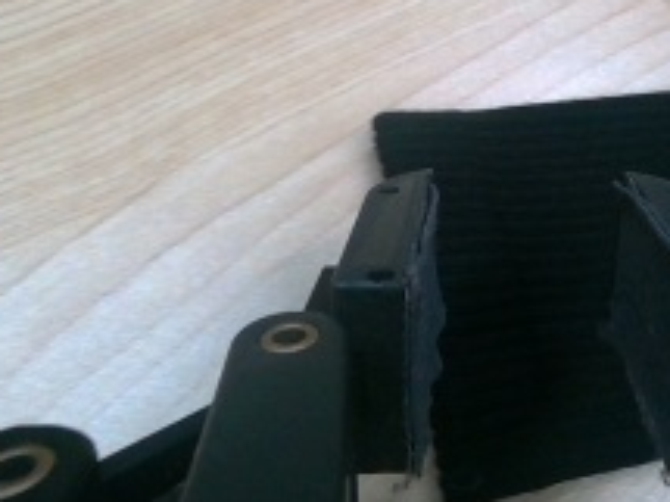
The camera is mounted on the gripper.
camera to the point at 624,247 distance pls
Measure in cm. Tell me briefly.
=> Somewhere near 9.2 cm.
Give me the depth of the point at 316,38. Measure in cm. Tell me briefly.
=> 15.7 cm or so.
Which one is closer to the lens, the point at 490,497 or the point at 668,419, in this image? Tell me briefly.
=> The point at 668,419 is closer to the camera.
